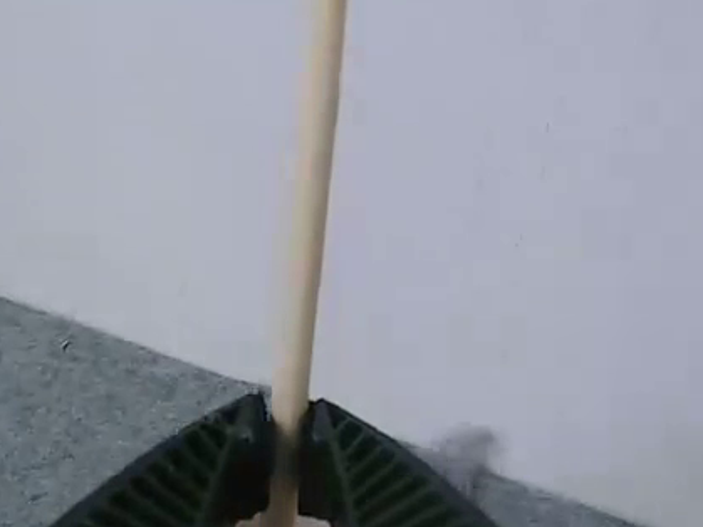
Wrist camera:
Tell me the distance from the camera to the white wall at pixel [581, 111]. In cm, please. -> Its depth is about 33.5 cm.
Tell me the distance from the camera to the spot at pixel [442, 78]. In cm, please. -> Its depth is about 35.6 cm.
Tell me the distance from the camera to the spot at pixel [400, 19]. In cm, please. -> Its depth is about 35.1 cm.
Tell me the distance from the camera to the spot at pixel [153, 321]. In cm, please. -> Its depth is about 51.7 cm.
